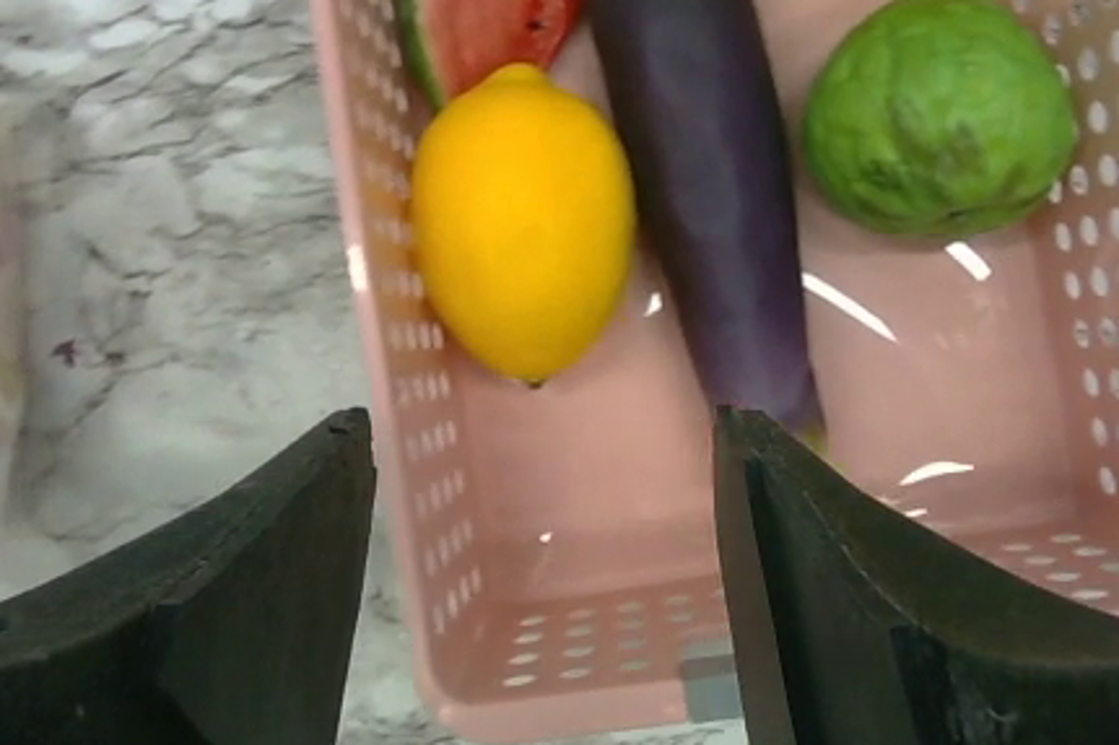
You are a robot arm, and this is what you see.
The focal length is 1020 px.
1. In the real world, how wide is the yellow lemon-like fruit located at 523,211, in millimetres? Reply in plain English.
The physical width of the yellow lemon-like fruit located at 523,211 comes out to 60 millimeters.
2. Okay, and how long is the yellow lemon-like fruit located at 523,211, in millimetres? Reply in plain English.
The longest measurement of the yellow lemon-like fruit located at 523,211 is around 89 millimeters.
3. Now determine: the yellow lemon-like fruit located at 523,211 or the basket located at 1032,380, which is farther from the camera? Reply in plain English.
Of the yellow lemon-like fruit located at 523,211 and the basket located at 1032,380, the more remote from the camera is the basket.
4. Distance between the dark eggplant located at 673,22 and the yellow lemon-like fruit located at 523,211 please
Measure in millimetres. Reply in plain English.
The distance of the dark eggplant located at 673,22 from the yellow lemon-like fruit located at 523,211 is about 71 millimeters.
